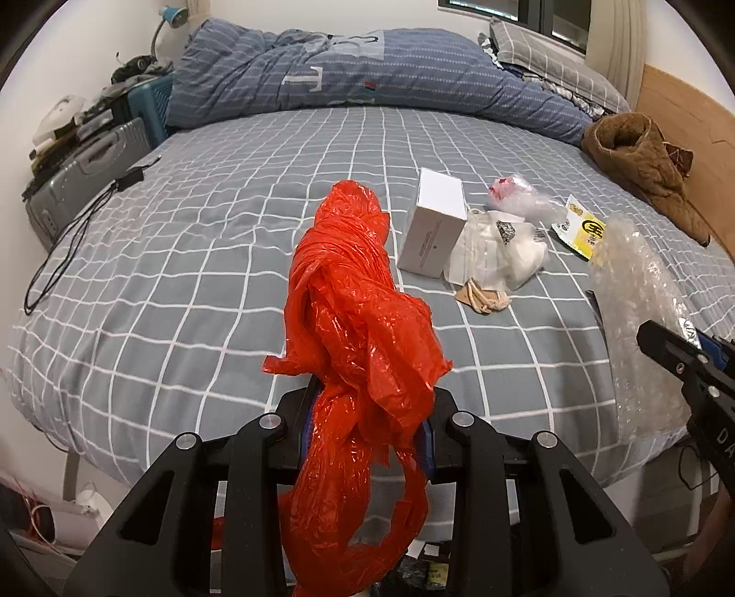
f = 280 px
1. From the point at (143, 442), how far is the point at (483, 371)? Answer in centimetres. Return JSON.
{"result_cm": 25.6}
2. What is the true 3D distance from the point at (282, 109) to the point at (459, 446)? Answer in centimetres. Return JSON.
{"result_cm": 97.7}
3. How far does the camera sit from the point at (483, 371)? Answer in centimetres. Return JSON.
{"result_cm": 17.9}
